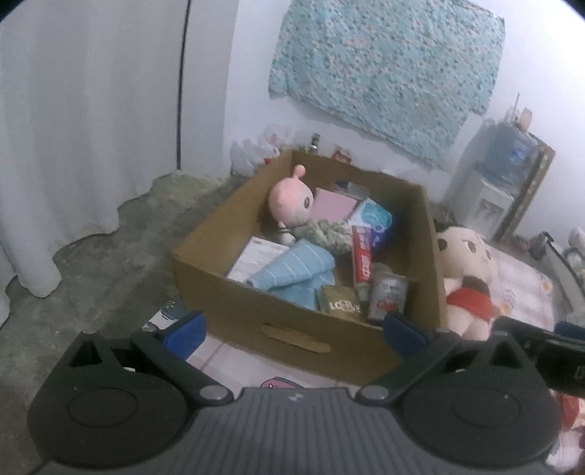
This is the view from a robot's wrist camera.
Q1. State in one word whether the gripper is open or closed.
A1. Open

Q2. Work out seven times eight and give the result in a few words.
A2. Fifty-six

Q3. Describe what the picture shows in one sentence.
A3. An open cardboard box holding a pink plush toy, blue cloth and various small items sits on a patterned surface in front of a black gripper, with a light-coloured plush toy beside the box and pale walls behind.

Q4. Quick one: the red dress at pixel (470, 303) or the spot at pixel (327, 232), which is farther out from the camera?
A4. spot at pixel (327, 232)

Q5. So how far away from us is the pink plush doll at pixel (290, 201) in this picture? Report lengths in centimeters.
A5. 44.9

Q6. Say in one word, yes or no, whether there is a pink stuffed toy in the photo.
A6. Yes

